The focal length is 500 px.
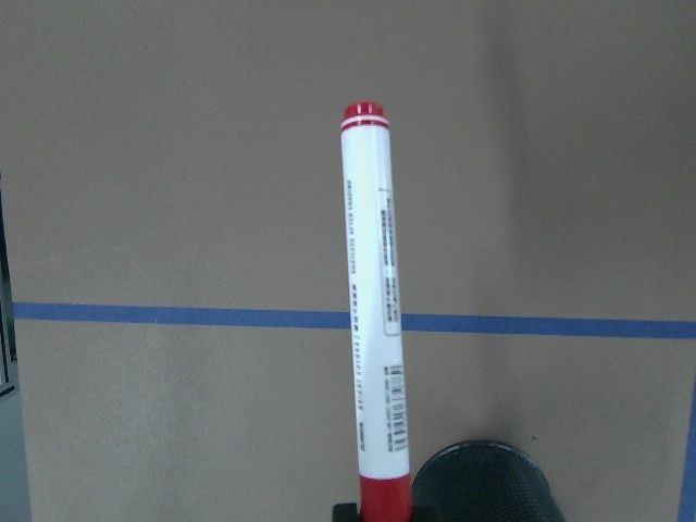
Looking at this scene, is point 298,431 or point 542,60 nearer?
point 542,60

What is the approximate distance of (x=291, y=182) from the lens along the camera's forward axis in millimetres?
283

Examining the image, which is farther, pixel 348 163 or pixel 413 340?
pixel 413 340

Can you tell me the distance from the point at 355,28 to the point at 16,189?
21.6cm

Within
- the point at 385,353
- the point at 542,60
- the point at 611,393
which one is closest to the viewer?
the point at 385,353

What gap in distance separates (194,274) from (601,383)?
0.24 m

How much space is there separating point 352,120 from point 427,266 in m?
0.15

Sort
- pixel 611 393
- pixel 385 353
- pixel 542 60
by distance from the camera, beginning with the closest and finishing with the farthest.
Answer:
pixel 385 353 → pixel 542 60 → pixel 611 393

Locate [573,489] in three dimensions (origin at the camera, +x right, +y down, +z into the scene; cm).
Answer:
(13.5, 13.6, 30.2)

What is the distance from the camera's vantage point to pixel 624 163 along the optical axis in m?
0.27

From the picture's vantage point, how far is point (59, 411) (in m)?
0.31

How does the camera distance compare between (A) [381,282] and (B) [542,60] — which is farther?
(B) [542,60]

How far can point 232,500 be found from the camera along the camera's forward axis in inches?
12.39

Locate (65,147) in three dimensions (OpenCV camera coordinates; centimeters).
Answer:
(-16.2, -6.6, 28.9)

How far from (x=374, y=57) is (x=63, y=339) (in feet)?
0.81

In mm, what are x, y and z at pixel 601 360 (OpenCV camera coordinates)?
(145, 56, 288)

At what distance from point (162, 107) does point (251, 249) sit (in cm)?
9.3

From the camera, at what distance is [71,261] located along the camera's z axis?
0.30m

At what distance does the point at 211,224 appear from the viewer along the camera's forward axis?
0.29m

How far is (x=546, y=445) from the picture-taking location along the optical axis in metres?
0.30

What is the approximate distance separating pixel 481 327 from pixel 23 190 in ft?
0.91

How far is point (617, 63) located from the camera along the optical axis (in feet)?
0.86

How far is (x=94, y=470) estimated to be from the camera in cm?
31.5
